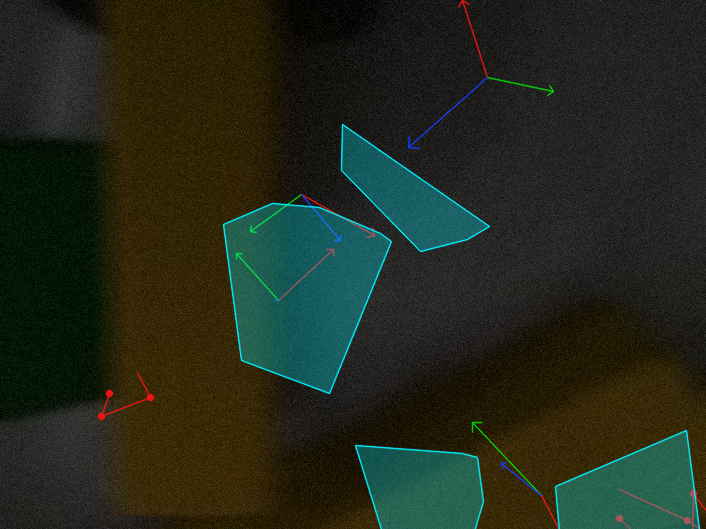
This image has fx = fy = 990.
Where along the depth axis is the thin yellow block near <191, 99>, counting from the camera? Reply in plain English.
From where the picture was taken, the thin yellow block near <191, 99> is about 8.1cm away.
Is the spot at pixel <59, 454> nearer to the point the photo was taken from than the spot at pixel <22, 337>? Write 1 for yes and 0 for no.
0
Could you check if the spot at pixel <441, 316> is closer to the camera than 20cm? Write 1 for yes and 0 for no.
1
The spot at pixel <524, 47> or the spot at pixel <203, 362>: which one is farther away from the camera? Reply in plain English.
Between the spot at pixel <203, 362> and the spot at pixel <524, 47>, the one that lies farther from the camera is the spot at pixel <524, 47>.
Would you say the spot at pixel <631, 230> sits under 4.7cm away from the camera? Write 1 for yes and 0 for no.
0
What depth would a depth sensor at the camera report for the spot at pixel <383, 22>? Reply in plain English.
Looking through the camera, the spot at pixel <383, 22> is about 10.8cm away.
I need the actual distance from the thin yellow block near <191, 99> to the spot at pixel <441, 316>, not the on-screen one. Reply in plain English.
The thin yellow block near <191, 99> and the spot at pixel <441, 316> sit about 4.4cm from each other.
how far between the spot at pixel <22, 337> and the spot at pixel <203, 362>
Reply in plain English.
The Euclidean distance from the spot at pixel <22, 337> to the spot at pixel <203, 362> measures 2.0cm.
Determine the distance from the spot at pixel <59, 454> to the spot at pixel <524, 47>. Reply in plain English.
The distance separating the spot at pixel <59, 454> and the spot at pixel <524, 47> is roughly 7.1cm.
